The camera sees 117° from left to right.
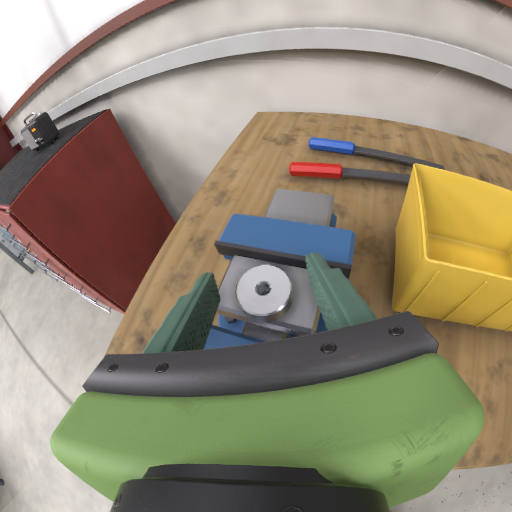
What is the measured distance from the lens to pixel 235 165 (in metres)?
0.522

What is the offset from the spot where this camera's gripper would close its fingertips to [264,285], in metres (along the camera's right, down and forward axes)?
(0.002, 0.007, 0.010)

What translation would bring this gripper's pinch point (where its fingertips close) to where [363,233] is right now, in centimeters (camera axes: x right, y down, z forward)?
(16.2, -5.1, 17.5)

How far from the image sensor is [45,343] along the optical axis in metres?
1.366

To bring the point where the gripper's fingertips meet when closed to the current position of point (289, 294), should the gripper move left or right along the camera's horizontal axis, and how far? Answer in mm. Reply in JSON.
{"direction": "right", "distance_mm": 20}

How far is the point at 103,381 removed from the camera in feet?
0.209

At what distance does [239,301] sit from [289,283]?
4.0 cm

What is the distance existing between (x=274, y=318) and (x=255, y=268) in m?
0.043

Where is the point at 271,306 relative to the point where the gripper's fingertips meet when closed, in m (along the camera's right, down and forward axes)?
(0.007, 0.020, -0.007)

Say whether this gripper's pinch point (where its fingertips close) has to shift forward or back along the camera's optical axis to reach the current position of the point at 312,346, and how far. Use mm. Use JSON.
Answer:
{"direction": "back", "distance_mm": 118}

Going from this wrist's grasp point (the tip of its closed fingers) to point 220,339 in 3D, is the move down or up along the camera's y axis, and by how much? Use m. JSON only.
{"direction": "down", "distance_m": 0.046}

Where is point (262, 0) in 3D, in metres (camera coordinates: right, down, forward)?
(0.017, -0.666, 0.407)

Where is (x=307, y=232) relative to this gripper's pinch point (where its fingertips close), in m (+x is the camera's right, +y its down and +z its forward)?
(0.042, -0.037, 0.035)

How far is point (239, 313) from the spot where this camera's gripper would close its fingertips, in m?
0.038

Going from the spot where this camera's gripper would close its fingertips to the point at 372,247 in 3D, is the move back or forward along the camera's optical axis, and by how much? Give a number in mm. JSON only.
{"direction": "forward", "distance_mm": 158}

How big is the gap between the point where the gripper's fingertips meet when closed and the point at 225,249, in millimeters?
62

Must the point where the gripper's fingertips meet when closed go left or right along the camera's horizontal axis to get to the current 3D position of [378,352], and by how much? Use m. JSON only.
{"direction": "right", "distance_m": 0.028}

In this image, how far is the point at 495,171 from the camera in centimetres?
38.4

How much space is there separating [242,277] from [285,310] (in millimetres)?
43

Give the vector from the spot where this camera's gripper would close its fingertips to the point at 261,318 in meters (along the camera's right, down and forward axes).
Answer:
(0.000, 0.030, -0.004)
